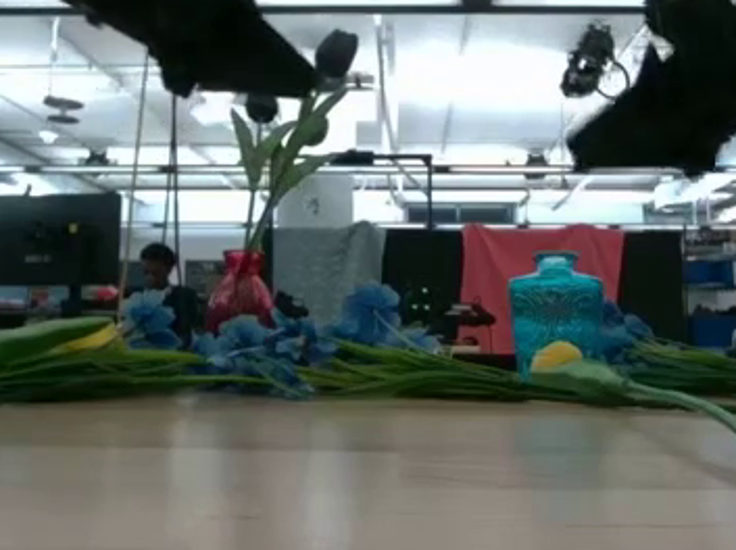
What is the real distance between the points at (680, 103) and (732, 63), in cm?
4.4
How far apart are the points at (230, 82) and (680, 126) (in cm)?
29.2
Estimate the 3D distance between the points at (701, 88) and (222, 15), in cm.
27.0
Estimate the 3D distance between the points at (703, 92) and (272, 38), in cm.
25.4
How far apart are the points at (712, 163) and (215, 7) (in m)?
0.354
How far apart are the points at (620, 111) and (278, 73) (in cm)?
21.8
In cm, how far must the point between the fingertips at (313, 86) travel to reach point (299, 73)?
2.7
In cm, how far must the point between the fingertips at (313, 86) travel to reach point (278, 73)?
3.8
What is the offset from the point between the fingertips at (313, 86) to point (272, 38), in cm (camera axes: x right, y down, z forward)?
-2.1, -2.0, -3.9
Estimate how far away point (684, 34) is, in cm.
36.7
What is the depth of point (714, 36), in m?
0.361
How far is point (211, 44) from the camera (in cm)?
39.1
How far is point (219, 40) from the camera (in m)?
0.395
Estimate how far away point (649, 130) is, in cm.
41.9
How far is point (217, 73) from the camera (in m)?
0.464
